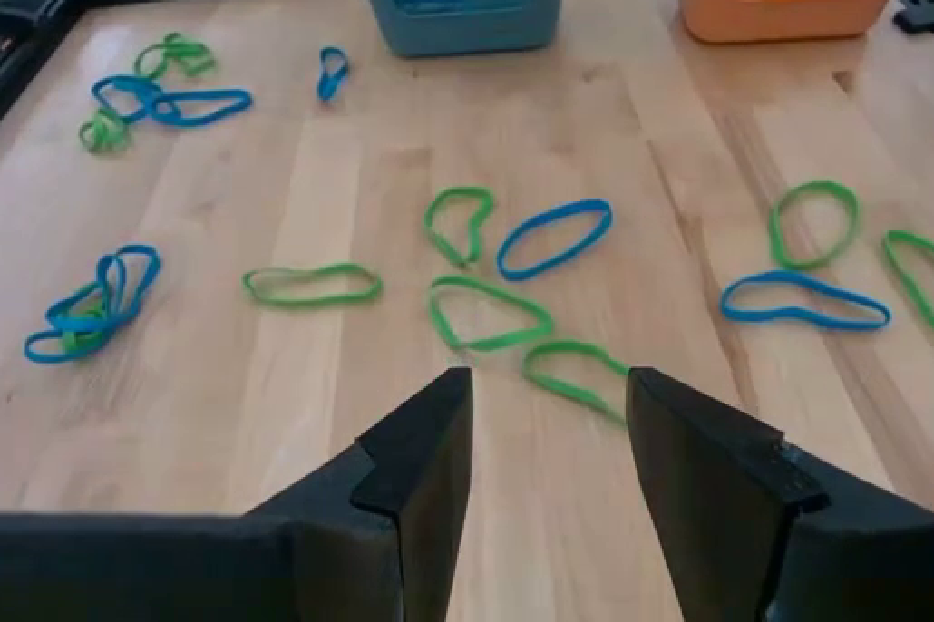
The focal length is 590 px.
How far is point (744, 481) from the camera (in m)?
0.07
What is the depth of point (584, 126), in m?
0.39
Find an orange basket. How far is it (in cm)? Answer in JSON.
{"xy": [744, 4], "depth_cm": 40.7}
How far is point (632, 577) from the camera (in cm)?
22.2
